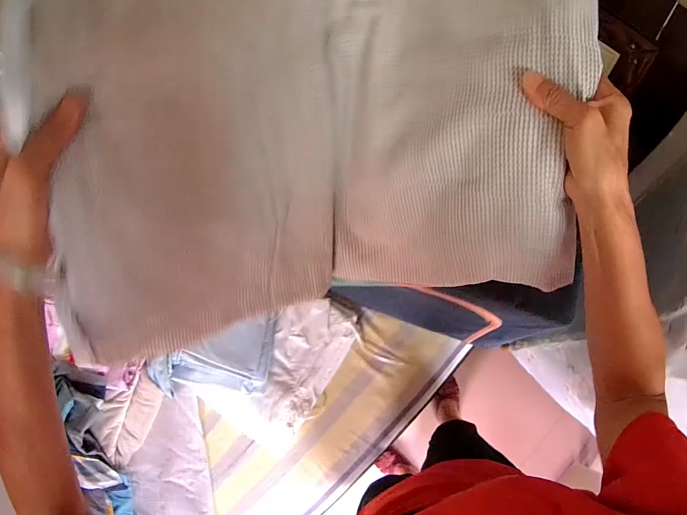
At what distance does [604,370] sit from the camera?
24.9cm

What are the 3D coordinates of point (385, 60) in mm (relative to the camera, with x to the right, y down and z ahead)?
(34, -182, 301)

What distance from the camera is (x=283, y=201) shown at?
0.327 meters

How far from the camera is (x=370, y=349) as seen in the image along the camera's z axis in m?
0.795

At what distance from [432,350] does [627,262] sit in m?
0.637

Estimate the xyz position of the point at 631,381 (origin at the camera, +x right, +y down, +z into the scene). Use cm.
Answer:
(24.2, 10.9, 22.6)

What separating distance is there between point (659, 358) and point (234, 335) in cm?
75.2

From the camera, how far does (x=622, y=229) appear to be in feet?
0.649

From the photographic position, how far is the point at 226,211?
283 millimetres

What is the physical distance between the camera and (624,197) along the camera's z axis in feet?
0.635

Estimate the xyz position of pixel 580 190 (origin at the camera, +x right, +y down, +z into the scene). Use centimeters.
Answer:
(16.2, -4.8, 21.2)

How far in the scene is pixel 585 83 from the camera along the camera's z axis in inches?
7.60

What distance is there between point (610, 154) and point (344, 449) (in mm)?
772

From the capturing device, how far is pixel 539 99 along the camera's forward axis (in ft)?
0.687

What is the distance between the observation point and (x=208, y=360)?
747mm

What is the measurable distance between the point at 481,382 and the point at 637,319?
106.5 centimetres

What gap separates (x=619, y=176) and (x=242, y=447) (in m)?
0.897
